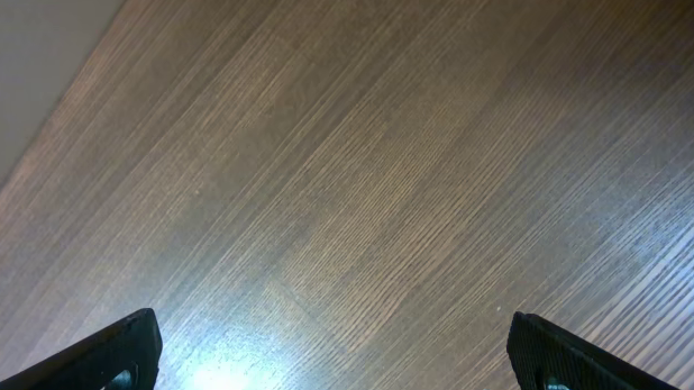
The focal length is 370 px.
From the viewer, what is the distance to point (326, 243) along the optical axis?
31.6cm

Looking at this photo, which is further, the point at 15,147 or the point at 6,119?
the point at 15,147

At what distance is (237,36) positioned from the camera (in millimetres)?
336

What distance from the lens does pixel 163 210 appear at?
1.127 feet

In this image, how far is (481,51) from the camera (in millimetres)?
299

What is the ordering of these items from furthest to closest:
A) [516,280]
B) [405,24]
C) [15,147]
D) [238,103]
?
1. [15,147]
2. [238,103]
3. [405,24]
4. [516,280]

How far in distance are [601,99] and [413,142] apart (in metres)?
0.147

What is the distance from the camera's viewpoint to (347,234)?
313mm

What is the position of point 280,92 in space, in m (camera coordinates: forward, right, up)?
(0.327, -0.060, 0.092)

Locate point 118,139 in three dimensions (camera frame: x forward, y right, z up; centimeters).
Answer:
(35.4, -22.5, 5.4)

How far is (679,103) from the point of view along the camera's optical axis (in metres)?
0.273

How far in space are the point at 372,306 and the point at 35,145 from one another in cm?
37.8

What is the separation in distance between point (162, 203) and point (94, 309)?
0.127m

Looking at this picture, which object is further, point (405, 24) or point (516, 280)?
point (405, 24)

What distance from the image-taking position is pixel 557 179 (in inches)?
11.25

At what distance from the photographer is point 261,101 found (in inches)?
13.00

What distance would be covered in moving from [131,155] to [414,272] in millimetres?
289

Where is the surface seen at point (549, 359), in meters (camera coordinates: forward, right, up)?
(0.079, 0.044, -0.036)

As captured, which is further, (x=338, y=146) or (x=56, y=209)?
(x=56, y=209)

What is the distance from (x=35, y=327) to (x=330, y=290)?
311 millimetres

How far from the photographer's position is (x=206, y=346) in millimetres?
332

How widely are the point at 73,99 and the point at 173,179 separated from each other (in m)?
0.142

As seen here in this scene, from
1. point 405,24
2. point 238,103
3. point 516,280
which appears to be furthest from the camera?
point 238,103
